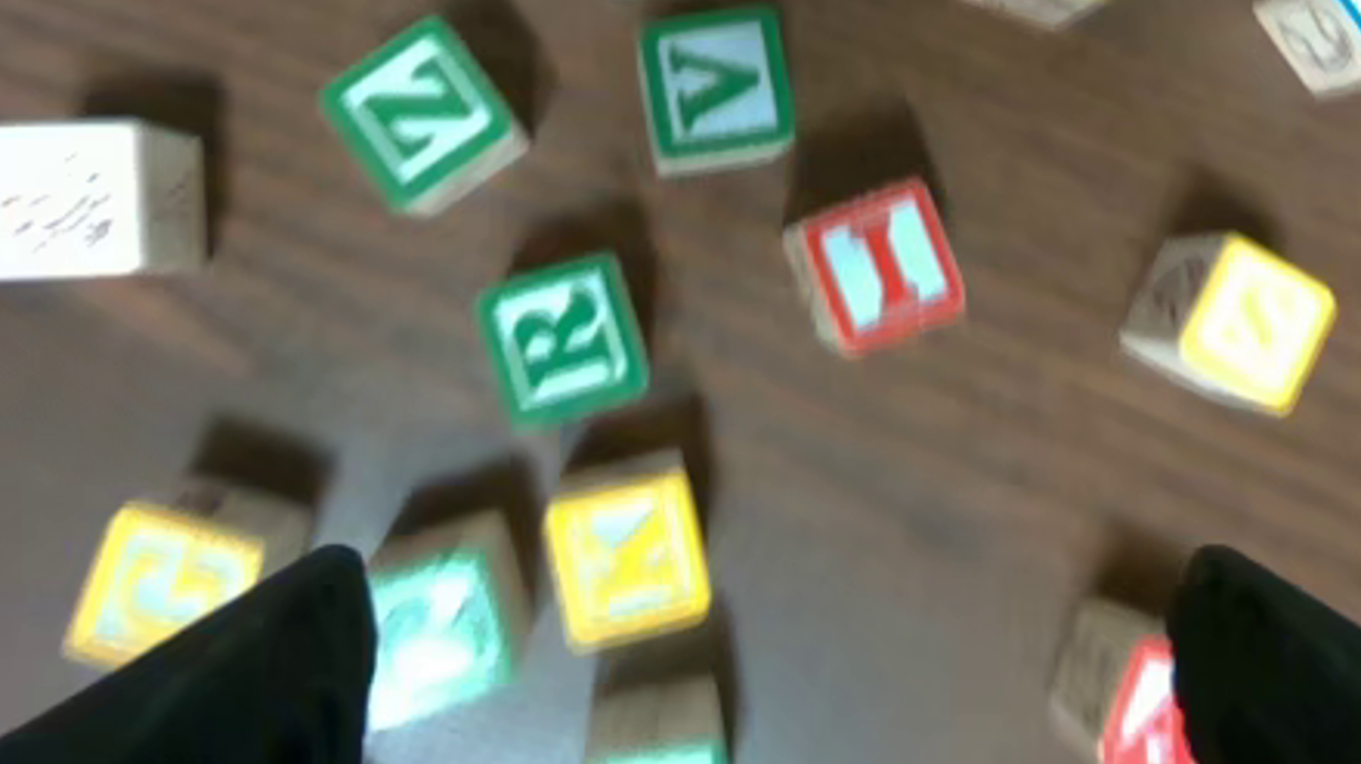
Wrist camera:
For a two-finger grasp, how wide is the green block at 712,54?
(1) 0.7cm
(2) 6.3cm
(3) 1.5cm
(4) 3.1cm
4
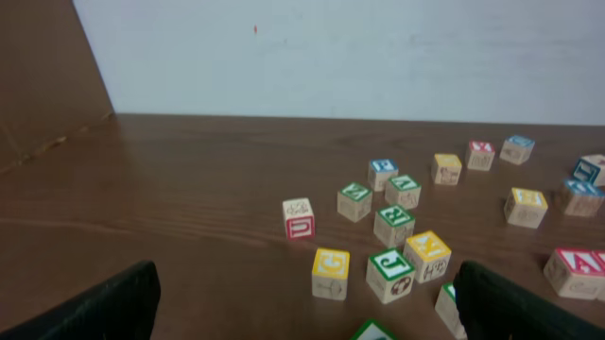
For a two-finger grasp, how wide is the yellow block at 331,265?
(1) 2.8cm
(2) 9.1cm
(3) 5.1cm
1
